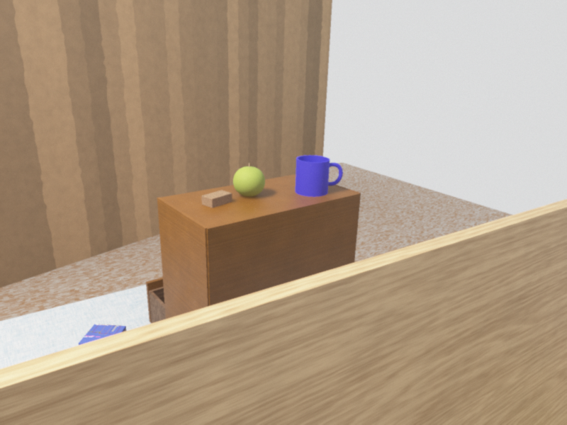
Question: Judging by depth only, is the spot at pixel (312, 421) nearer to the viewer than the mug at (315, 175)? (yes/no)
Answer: Yes.

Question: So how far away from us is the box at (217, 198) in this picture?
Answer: About 96.3 cm.

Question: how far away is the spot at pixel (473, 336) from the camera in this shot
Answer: About 59.2 cm.

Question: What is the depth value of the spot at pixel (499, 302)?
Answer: About 60.4 cm.

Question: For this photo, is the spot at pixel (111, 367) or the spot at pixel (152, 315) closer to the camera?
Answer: The spot at pixel (111, 367).

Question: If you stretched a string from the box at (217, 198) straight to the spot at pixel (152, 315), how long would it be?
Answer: About 48.7 cm.

